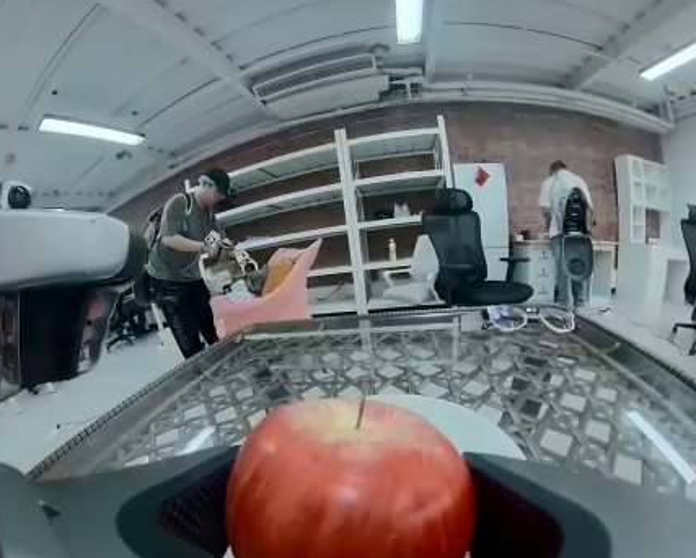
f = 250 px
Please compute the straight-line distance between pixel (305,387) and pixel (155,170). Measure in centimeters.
About 420.4 centimeters.
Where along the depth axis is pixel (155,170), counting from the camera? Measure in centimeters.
About 298.6 centimeters.
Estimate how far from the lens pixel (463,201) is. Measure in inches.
About 61.2 inches.
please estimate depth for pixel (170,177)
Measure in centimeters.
About 302.7 centimeters.
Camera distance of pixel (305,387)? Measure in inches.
About 8.9 inches.
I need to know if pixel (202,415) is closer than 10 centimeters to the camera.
No.
